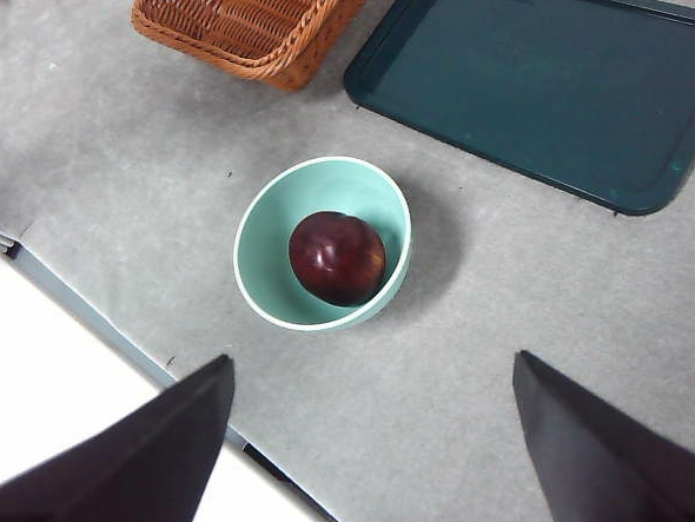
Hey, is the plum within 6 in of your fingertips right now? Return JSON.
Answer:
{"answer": false}
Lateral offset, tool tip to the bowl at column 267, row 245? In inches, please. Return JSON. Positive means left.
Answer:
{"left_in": 2.9}
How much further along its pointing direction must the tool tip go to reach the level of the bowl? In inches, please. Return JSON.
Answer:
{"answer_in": 9.3}
